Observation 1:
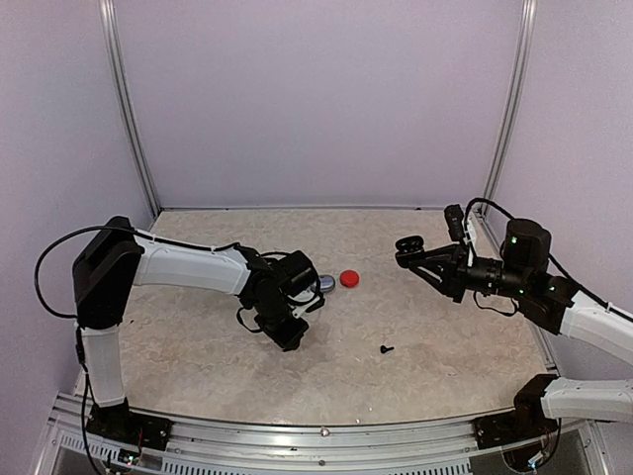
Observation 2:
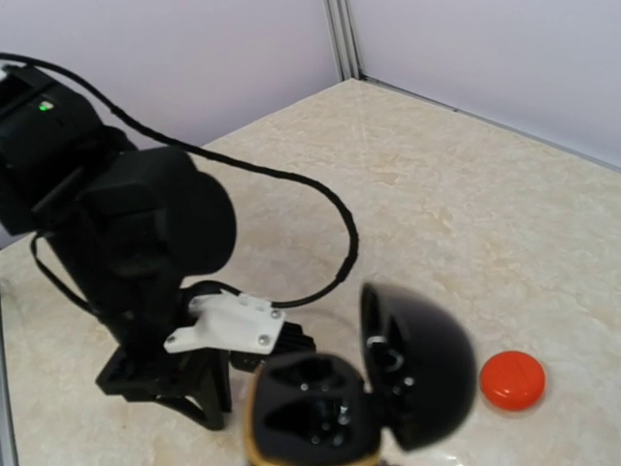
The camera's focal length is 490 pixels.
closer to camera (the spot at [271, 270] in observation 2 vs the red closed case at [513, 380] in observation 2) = The red closed case at [513, 380] in observation 2
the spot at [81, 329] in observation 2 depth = 52 cm
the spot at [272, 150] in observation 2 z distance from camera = 76 cm
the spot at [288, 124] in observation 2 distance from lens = 82 cm
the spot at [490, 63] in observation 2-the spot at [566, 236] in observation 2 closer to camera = The spot at [566, 236] in observation 2
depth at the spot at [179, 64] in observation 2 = 80 cm
